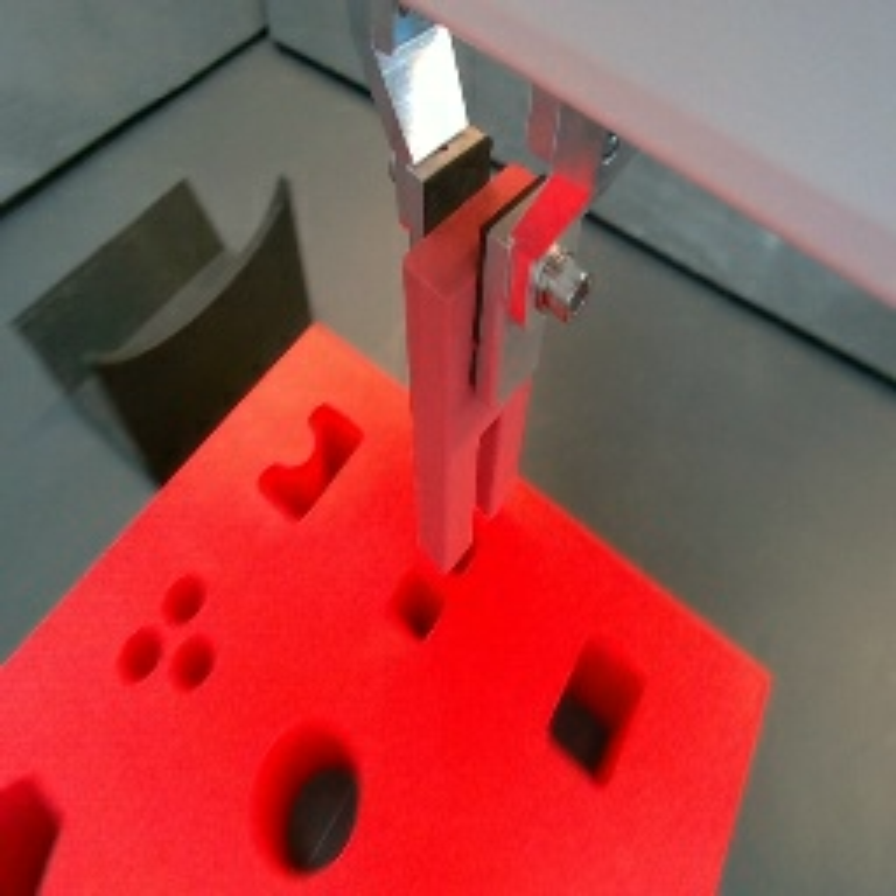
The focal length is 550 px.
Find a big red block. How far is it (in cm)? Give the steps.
Pixel: (271, 638)
Endpoints: (57, 612), (687, 612)
Size in pixels = 687 - 57 = 630 px
Real size: about 23.8 cm
Depth = focal length * real size / size in pixels = 550 * 23.8 / 630 = 20.8 cm
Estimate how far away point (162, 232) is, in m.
0.34
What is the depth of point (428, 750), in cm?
18.4
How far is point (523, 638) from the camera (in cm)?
20.2
